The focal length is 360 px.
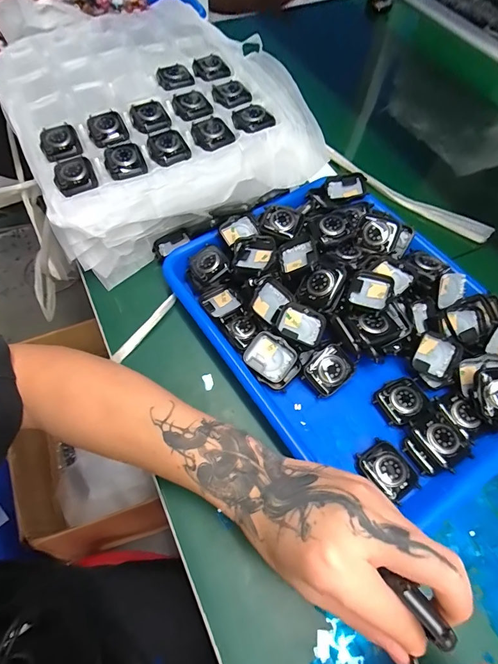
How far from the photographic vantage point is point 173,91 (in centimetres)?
43.0

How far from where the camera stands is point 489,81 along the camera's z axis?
721mm

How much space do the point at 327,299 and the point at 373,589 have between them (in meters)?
0.236

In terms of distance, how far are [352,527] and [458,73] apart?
902mm

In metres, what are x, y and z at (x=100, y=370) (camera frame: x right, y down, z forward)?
(-0.124, 0.034, 0.292)

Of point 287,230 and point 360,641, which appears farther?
point 287,230

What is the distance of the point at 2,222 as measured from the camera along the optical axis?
1386 millimetres

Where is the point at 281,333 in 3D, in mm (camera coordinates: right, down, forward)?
(29, 4, 336)

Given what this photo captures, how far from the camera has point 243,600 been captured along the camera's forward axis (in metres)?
0.250

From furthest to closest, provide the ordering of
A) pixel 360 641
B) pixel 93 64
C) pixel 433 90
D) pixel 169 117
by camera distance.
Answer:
1. pixel 433 90
2. pixel 93 64
3. pixel 169 117
4. pixel 360 641

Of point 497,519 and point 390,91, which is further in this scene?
point 390,91

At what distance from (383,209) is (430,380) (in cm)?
18.7

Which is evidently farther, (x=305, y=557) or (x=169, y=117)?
(x=169, y=117)

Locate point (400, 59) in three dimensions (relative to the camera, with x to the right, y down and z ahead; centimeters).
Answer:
(32.8, -58.8, 87.1)

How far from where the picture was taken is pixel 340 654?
23.4 centimetres

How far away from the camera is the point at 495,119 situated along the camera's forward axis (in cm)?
70.8

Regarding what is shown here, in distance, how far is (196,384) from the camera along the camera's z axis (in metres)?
0.338

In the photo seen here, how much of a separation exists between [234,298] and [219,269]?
0.032m

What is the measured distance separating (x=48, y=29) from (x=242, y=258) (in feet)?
1.380

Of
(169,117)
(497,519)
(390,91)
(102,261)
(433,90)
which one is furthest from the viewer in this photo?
(390,91)

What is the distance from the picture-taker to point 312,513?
184 mm

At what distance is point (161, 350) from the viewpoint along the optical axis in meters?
0.356

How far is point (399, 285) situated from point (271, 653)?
32.2cm
